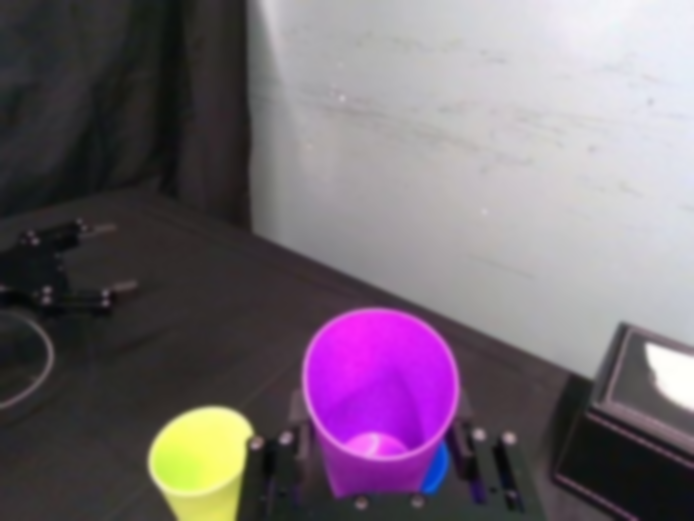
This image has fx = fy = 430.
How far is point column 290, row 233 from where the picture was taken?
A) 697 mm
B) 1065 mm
B
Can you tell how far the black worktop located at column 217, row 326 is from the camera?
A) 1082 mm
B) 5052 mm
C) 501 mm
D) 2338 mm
C
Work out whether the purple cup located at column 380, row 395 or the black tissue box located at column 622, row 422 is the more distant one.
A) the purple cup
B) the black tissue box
B
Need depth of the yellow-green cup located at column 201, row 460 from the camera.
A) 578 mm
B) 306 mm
B
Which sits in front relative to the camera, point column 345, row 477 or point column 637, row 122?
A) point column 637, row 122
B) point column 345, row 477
B
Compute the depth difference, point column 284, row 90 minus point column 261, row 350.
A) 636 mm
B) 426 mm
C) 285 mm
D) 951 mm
B
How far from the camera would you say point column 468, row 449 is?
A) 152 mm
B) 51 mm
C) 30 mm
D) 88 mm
A
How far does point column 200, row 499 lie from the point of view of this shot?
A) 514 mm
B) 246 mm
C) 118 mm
B
